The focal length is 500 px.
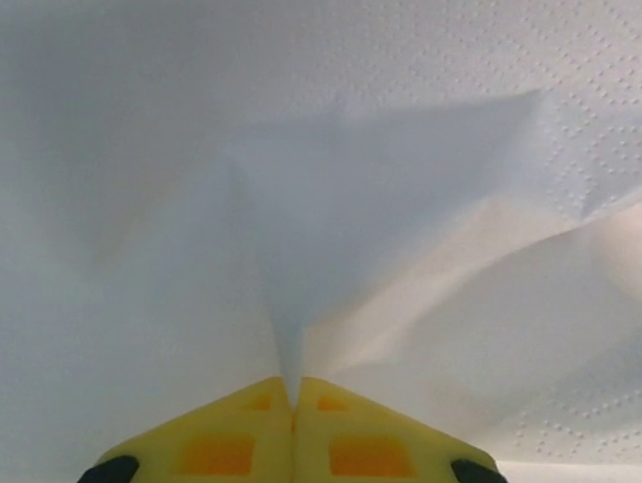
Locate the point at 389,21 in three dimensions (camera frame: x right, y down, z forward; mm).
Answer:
(17, -54, 121)

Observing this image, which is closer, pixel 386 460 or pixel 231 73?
pixel 386 460

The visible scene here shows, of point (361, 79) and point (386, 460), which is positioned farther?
point (361, 79)

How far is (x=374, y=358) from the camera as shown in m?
0.13

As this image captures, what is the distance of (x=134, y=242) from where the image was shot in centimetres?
11.7

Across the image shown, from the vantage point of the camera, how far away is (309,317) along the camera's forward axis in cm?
12.3

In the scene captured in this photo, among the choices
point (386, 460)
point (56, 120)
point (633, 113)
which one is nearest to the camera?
point (386, 460)

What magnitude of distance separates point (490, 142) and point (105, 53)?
9.6cm

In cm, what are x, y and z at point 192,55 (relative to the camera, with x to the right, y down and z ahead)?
(-3.1, -4.4, 11.4)

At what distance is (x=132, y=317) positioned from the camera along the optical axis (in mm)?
118

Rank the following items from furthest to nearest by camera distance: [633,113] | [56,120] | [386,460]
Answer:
[633,113] > [56,120] > [386,460]

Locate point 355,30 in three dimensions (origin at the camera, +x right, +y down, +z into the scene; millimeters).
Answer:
(8, -52, 120)

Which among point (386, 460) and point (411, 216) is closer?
point (386, 460)

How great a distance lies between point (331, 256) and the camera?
0.402 ft

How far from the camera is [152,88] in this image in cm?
11.4

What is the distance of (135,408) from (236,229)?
0.161ft

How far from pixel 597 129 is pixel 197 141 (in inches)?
3.99

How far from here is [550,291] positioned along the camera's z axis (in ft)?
0.45

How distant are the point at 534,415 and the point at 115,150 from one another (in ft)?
0.40

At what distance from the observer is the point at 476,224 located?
12.9 cm

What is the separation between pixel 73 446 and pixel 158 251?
2.00 inches

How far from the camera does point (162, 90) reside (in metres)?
0.11

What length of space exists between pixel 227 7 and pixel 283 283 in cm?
6.7
